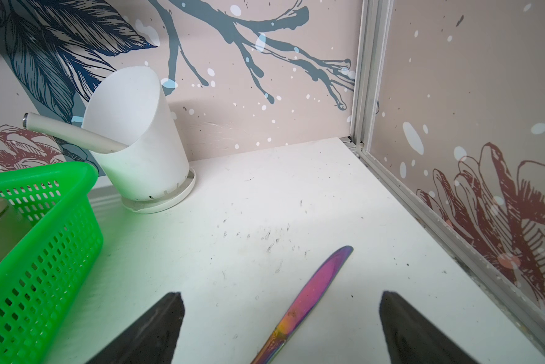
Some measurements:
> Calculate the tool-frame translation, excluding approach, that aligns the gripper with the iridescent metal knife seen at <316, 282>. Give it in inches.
Move 1.5 in to the right and 3.9 in down.
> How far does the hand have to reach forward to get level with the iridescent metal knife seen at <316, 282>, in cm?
9.4 cm from the fingertips.
